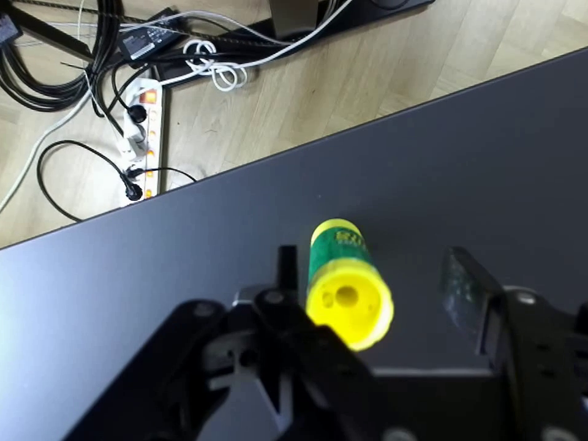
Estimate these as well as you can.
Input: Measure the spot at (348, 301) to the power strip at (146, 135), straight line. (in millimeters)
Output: 1069
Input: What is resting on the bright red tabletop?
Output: The tabletop is not bright red but dark grey, and a green and yellow container is resting on it.
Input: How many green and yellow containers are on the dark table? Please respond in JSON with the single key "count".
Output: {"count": 1}
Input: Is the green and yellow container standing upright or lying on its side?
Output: Standing upright
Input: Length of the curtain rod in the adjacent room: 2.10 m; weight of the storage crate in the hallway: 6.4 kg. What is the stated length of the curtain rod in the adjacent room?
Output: The stated length of the curtain rod is 2.10 m.
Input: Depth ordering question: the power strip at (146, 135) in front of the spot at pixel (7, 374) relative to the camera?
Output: no
